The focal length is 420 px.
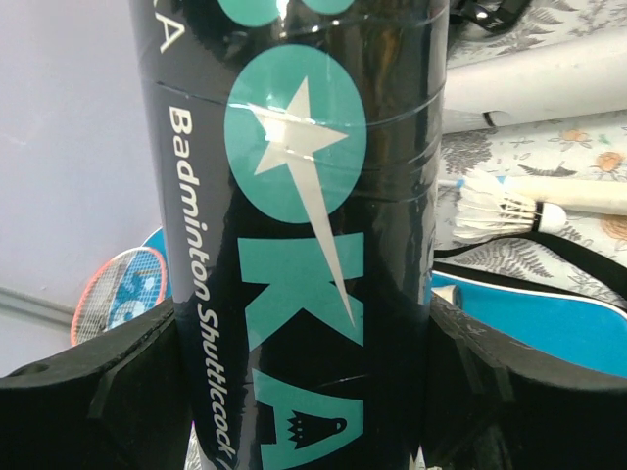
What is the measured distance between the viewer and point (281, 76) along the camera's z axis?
65mm

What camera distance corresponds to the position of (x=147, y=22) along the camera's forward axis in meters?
0.07

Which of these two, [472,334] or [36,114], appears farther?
[36,114]

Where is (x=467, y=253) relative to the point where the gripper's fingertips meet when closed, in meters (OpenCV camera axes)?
(0.144, -0.004, 0.239)

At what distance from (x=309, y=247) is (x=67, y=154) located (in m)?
0.69

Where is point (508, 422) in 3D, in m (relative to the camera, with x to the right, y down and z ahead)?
(0.031, 0.030, 0.065)

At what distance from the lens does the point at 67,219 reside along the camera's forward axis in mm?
682

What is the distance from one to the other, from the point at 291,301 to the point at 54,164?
68.9 cm

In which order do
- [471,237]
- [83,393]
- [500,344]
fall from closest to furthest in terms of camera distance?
[83,393]
[500,344]
[471,237]

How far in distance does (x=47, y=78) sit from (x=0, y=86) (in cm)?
5.6

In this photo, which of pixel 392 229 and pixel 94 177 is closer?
pixel 392 229

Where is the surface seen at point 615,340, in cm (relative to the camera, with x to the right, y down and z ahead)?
(20.3, 7.1, 27.7)

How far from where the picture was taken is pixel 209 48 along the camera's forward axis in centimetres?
6.6

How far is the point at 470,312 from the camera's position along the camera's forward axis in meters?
0.35

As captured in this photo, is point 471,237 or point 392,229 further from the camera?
point 471,237

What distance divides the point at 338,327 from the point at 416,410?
0.04 m

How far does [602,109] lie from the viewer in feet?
1.15

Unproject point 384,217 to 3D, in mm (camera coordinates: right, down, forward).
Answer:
(13, -3, 77)

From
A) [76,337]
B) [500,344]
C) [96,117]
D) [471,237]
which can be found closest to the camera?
[500,344]

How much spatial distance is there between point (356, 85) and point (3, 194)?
72.0cm

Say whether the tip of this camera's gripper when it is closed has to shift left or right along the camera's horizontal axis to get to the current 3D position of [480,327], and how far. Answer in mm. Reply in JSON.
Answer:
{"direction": "right", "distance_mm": 40}

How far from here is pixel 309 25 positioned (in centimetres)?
6.3

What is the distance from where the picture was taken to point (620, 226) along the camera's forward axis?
323 mm

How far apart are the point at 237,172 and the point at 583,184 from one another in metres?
0.35

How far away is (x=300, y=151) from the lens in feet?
0.23

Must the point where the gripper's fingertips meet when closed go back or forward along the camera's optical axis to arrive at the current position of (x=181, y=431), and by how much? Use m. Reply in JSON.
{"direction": "back", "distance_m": 0.045}

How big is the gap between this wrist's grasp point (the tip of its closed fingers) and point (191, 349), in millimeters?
62
